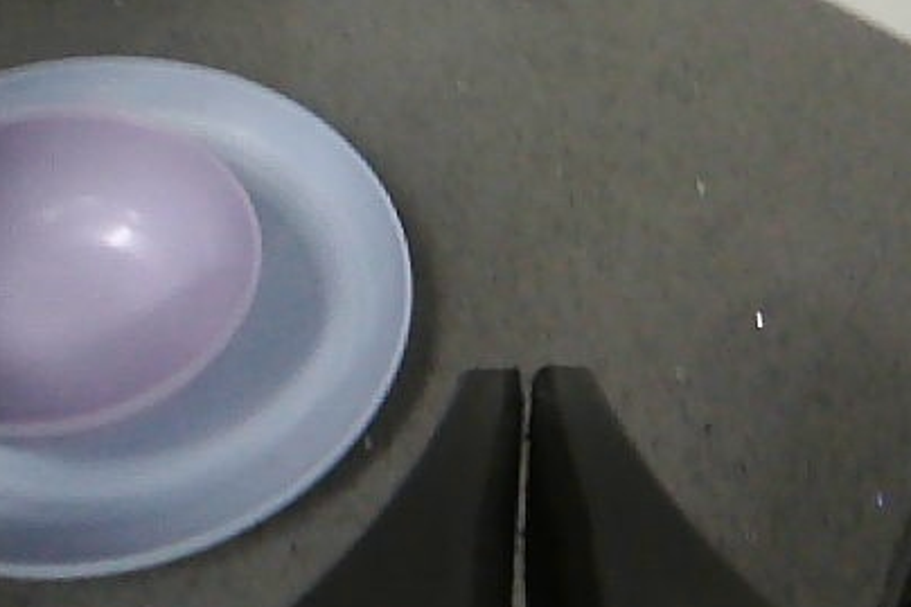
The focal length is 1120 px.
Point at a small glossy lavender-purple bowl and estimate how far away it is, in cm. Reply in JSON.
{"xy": [52, 265], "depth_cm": 42.3}
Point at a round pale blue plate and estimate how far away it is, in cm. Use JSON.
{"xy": [143, 490], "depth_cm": 37.6}
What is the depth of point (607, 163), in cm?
52.8
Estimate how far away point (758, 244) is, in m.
0.517
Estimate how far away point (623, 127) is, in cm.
54.6
